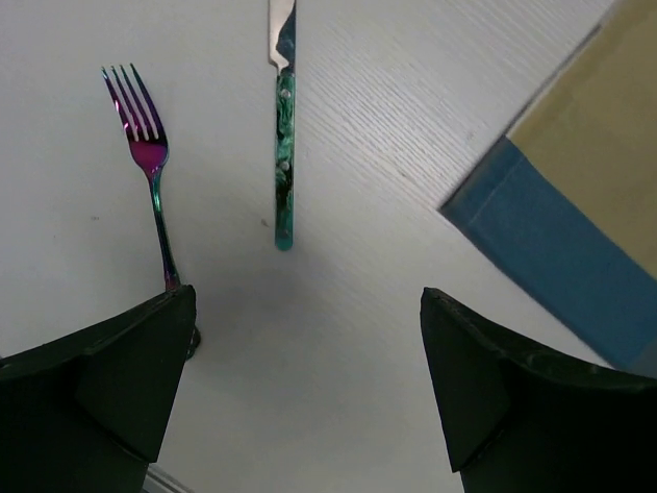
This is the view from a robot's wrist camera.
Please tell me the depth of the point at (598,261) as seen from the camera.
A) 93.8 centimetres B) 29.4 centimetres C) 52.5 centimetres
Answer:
B
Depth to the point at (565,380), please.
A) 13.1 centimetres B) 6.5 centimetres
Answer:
B
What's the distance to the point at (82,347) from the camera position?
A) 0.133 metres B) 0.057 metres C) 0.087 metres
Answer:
C
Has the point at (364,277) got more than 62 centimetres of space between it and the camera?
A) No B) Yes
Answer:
A
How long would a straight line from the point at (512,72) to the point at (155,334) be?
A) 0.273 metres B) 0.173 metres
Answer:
A
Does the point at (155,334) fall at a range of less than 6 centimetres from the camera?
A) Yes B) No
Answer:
B
